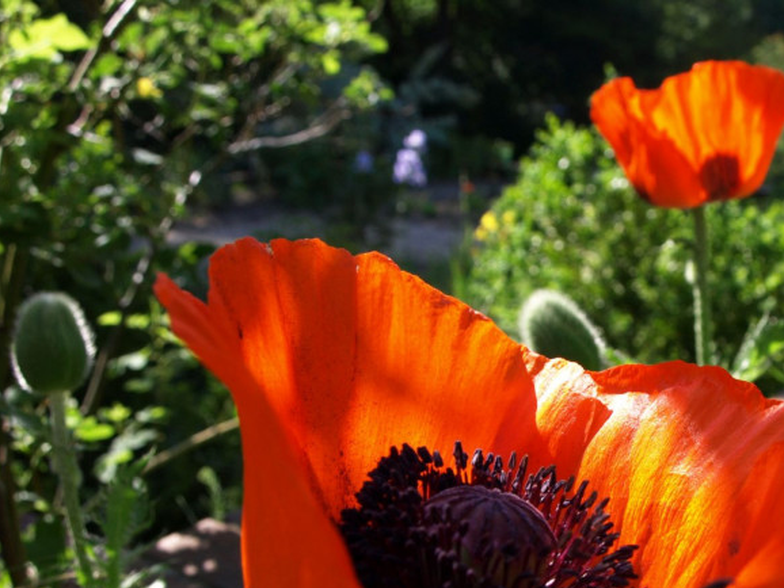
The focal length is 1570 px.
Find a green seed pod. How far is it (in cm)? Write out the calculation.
Position in the image: (52, 344)
Edges: (50, 293), (52, 393)
Size in pixels = sqrt((52 - 50)^2 + (393 - 293)^2) = 100 px
Physical size ≈ 2.5 cm
Distance from the camera = focal length * physical size / size in pixels = 1570 * 2.5 / 100 = 39.2 cm
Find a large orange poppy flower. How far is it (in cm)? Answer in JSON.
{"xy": [518, 549], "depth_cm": 27.7}
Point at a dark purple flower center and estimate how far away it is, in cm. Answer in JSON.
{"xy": [510, 583], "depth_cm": 28.1}
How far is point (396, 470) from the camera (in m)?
0.29
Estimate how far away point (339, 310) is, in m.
0.29
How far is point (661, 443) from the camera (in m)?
0.30
